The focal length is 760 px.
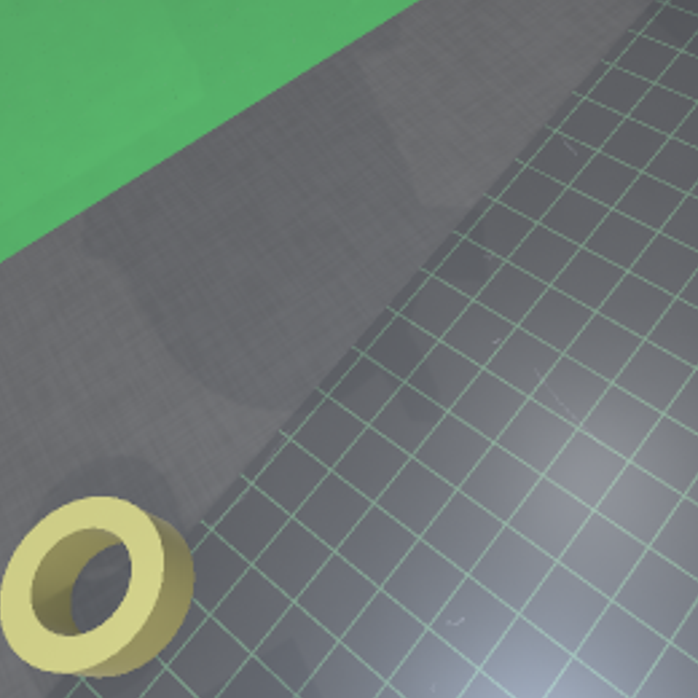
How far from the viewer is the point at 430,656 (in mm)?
214

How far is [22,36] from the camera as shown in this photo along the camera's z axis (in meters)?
1.782

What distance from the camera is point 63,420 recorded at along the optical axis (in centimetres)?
29.5

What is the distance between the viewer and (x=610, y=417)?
0.231 metres

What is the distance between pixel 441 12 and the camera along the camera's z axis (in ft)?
1.116

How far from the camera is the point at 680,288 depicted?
0.244 meters
